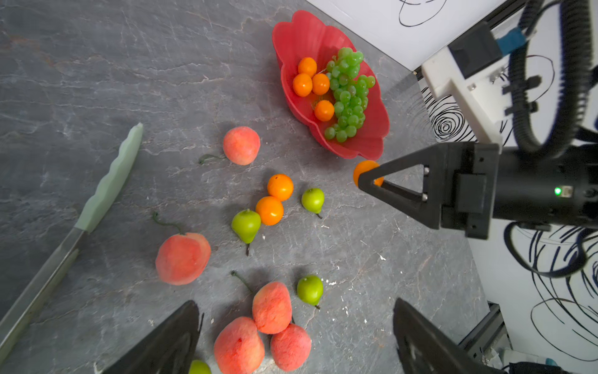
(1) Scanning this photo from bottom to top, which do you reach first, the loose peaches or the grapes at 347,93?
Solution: The loose peaches.
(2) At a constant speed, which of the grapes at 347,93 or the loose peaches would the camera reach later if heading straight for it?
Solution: The grapes.
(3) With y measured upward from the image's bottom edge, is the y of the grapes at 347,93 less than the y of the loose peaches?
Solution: No.
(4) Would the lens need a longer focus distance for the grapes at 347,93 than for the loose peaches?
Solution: Yes.
